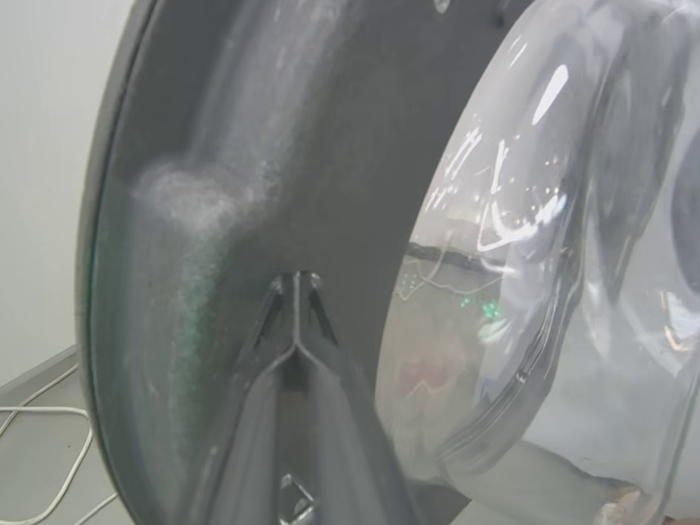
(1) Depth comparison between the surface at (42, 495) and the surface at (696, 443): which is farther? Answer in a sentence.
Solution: Ranking the surface at (42, 495) and the surface at (696, 443) by depth, the farther comes out as the surface at (42, 495).
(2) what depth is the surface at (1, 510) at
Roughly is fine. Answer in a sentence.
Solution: The z-distance from the camera to the surface at (1, 510) is 57 centimetres.
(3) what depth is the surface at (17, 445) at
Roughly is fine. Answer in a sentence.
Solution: Relative to the camera, the surface at (17, 445) sits at a depth of 67 centimetres.
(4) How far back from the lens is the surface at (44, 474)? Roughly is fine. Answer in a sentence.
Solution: The surface at (44, 474) lies at roughly 63 centimetres from the camera.
